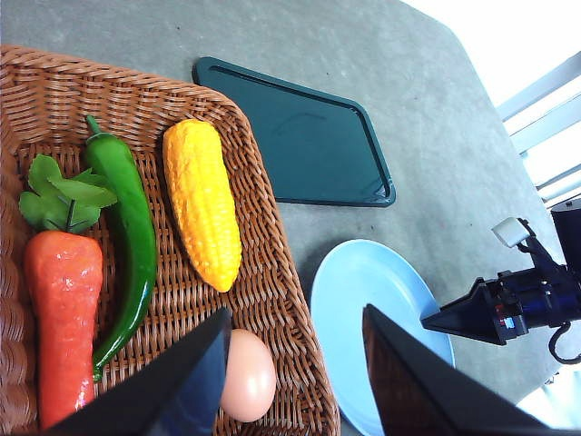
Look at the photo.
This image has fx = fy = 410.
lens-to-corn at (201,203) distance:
30.2cm
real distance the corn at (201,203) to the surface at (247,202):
4.7cm
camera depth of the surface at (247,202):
34.0cm
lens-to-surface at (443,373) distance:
8.6cm
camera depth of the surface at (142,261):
27.3cm
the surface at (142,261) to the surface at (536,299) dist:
36.6cm
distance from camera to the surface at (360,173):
54.0cm
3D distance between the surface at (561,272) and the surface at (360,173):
24.8cm
